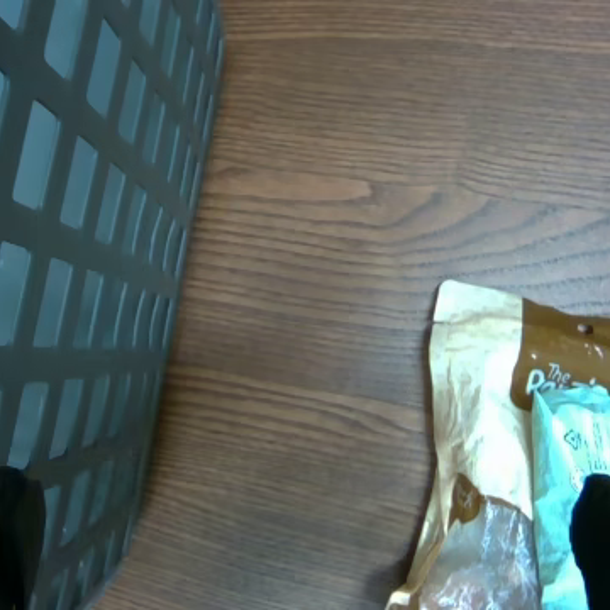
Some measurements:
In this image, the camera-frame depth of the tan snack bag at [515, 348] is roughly 0.27 metres.
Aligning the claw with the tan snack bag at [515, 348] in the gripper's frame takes 0.11 metres right and 0.07 metres down.
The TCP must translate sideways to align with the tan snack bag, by 0.11 metres right.
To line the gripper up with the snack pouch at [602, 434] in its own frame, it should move 0.14 metres right and 0.09 metres down.
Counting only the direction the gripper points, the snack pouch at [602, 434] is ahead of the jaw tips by 0.13 metres.
